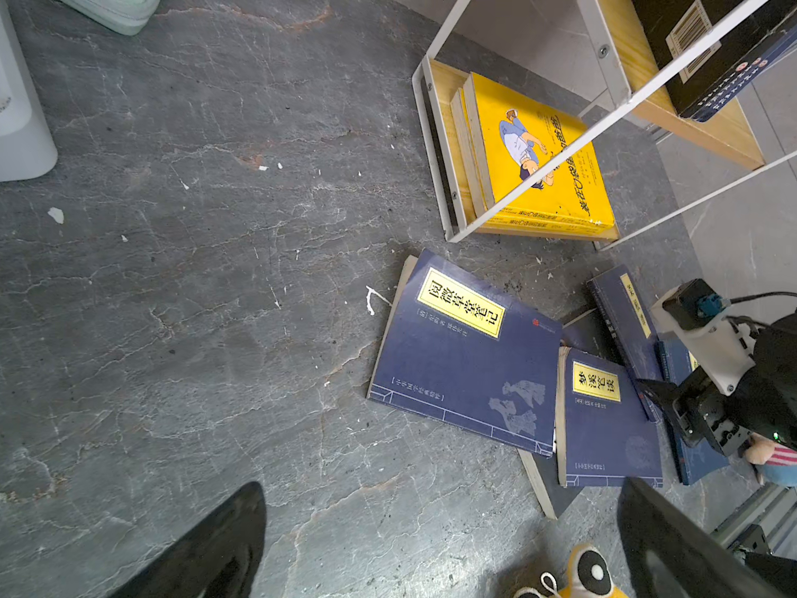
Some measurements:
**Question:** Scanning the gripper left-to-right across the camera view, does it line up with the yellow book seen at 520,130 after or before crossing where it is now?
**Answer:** After.

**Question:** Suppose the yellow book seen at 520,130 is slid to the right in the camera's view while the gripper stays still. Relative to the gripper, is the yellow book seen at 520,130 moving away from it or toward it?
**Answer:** Away from it.

